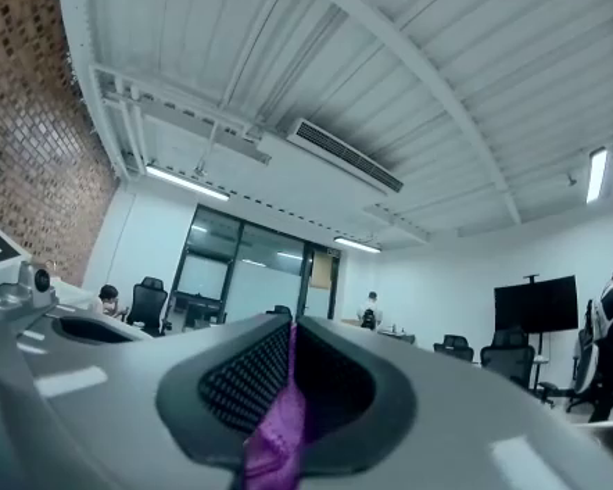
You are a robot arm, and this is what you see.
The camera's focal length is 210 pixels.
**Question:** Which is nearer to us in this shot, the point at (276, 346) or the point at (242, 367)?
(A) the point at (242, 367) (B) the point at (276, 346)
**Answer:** A

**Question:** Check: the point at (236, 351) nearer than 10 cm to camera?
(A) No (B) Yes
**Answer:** B

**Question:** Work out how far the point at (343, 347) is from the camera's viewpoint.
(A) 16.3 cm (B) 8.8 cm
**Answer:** B

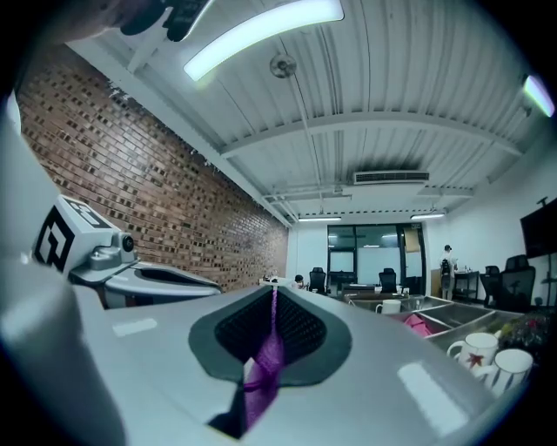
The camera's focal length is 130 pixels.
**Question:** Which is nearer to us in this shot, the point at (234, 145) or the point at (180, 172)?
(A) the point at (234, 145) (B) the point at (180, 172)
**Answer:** B

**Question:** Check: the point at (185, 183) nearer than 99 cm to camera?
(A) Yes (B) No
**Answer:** B

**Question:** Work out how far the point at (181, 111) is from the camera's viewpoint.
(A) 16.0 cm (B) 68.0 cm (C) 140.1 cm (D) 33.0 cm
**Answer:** C

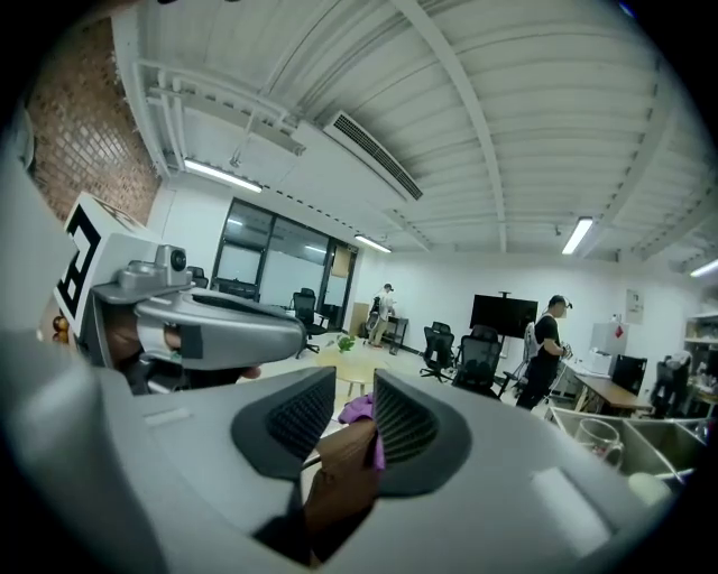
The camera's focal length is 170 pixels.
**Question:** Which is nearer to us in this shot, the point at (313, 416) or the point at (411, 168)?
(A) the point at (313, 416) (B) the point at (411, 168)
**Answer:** A

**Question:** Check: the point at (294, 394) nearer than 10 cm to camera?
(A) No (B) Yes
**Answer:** B

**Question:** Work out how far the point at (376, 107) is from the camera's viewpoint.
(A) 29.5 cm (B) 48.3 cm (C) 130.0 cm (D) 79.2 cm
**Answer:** C

